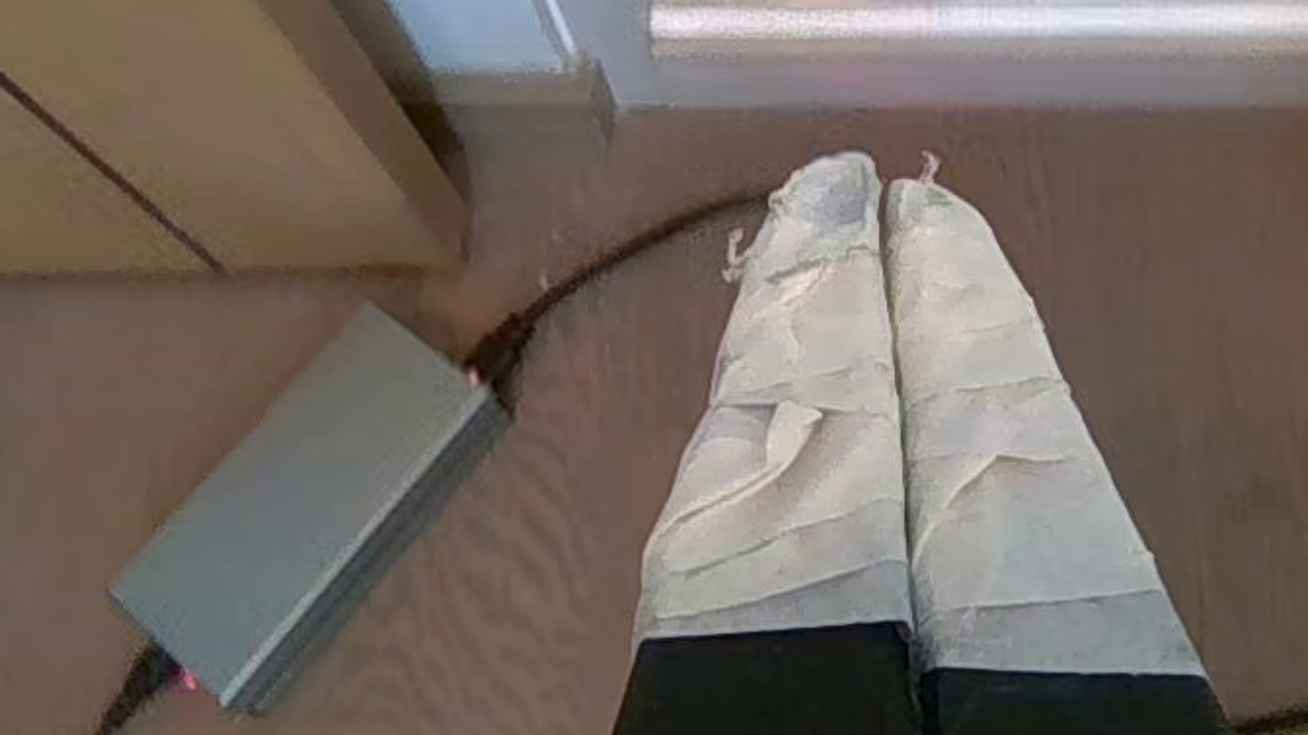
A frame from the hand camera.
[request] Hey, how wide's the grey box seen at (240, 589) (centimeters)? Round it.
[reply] 11
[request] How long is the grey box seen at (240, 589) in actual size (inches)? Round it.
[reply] 8
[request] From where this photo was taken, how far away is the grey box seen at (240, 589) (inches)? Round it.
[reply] 26
